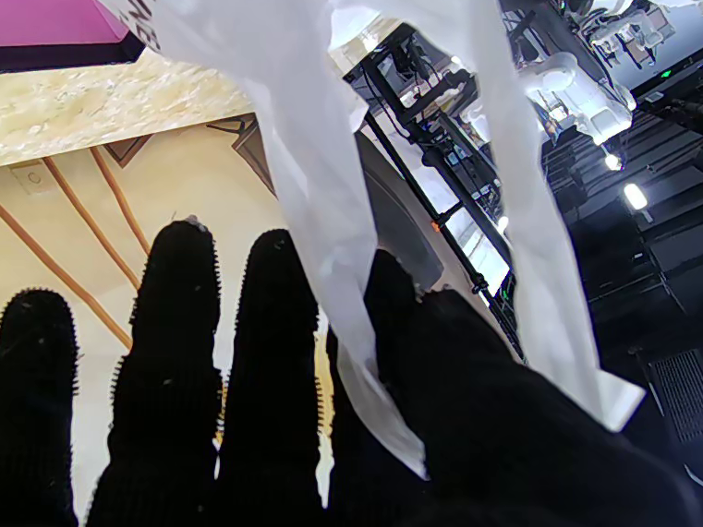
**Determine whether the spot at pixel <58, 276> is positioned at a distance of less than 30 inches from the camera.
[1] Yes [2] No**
[1]

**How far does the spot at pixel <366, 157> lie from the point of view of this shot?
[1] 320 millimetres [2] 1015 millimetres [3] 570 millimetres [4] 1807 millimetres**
[2]

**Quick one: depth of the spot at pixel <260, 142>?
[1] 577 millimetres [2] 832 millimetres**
[2]

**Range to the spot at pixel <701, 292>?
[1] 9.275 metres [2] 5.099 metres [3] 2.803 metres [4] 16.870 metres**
[3]

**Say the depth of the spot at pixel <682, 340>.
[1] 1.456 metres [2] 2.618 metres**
[2]

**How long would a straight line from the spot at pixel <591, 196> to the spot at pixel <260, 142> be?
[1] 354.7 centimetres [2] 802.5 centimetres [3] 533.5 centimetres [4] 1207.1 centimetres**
[1]

